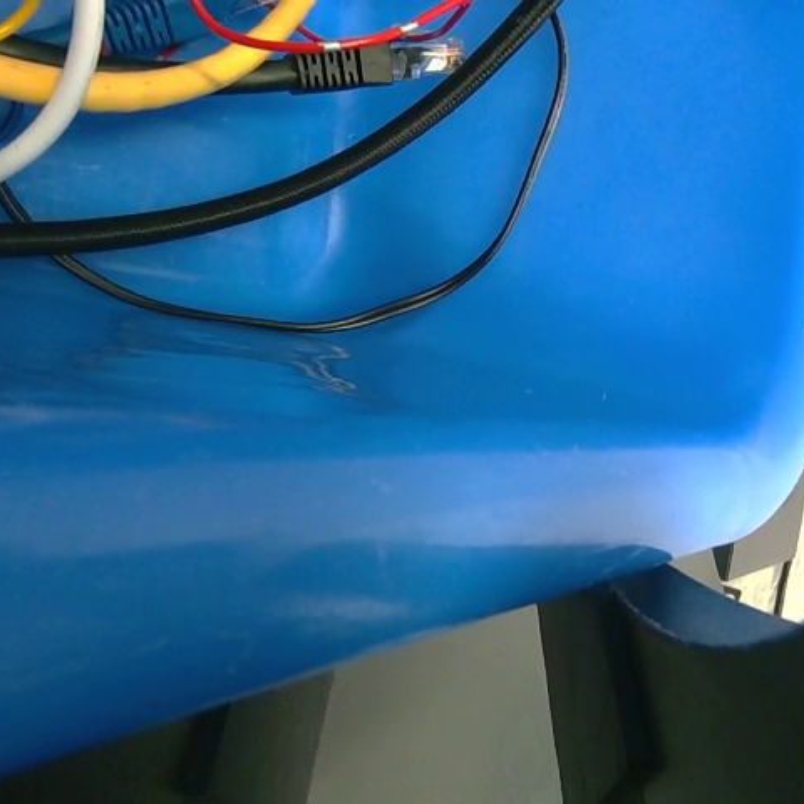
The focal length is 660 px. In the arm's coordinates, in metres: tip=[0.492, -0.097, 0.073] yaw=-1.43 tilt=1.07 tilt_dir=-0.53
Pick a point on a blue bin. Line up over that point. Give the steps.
Blue bin: at (188, 515)
Spot straight below the gripper: (437, 484)
Error right in the picture ≈ -0.081 m
Error up in the picture ≈ 0.021 m (measured in the arm's xy plane; from this camera angle, the point appears below the landing spot)
Picture right, in the arm's axes = (cos(yaw), sin(yaw)) = (cos(-1.43), sin(-1.43)) = (0.140, -0.990)
Picture up, in the arm's axes = (-sin(yaw), cos(yaw)) = (0.990, 0.140)
Move = error right × picture right + error up × picture up = -0.081 × (0.140, -0.990) + 0.021 × (0.990, 0.140) = (0.009, 0.083) m
New position = tip + move = (0.492, -0.097) + (0.009, 0.083) = (0.501, -0.014) m
Distance to move = √(0.009² + 0.083²) = 0.083 m
Lined up before the move (within 0.02 m)? 0.083 ≥ 0.02, so no
